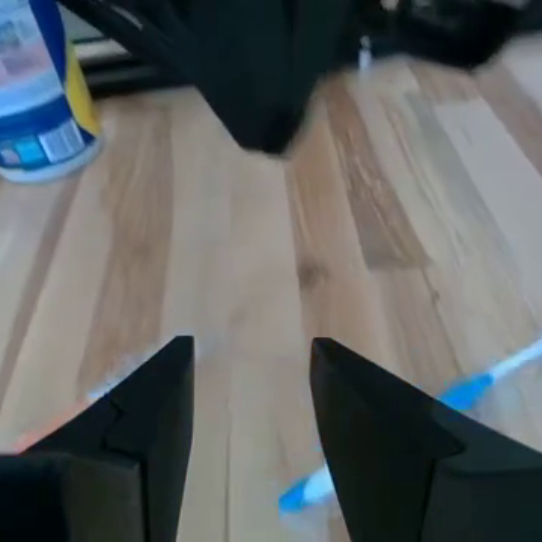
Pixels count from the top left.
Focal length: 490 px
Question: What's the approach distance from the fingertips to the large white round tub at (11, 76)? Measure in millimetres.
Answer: 304 mm

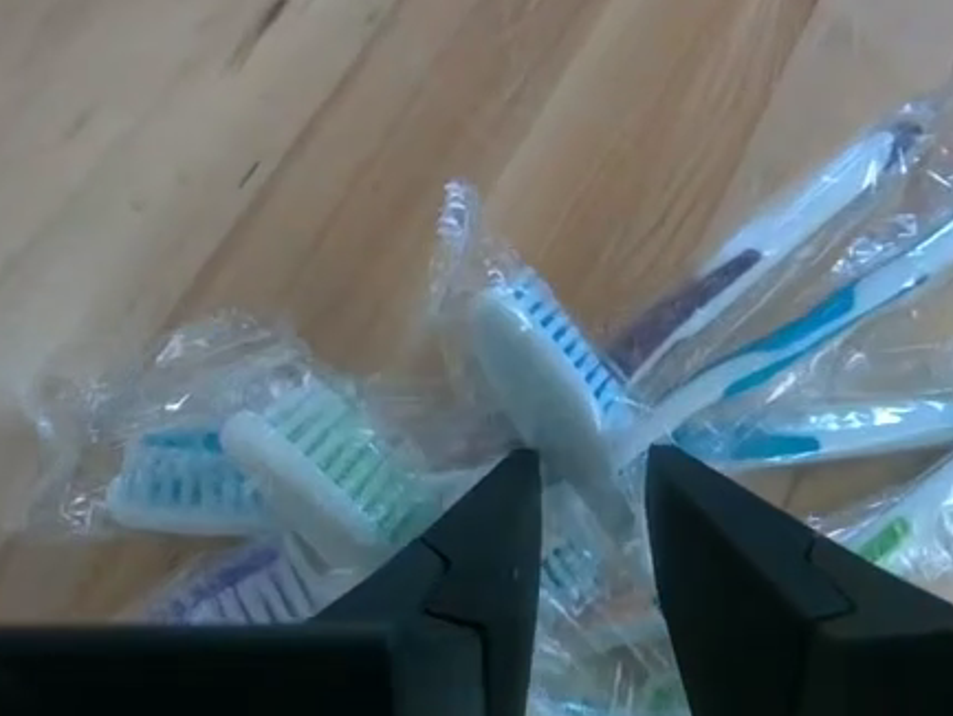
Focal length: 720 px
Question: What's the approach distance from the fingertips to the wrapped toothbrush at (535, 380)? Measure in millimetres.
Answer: 7 mm

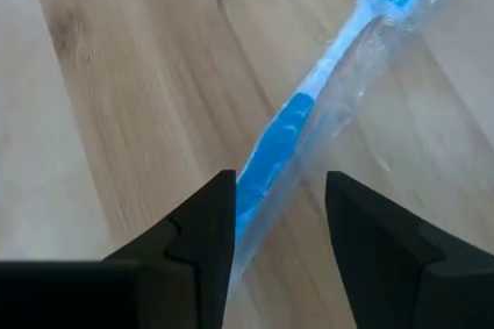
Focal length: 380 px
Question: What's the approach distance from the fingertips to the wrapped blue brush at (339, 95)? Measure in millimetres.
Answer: 25 mm

